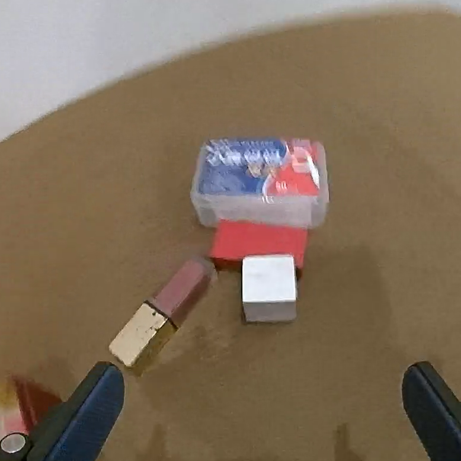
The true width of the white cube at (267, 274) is 3.2 cm.
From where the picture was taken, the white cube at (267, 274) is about 22.1 cm away.
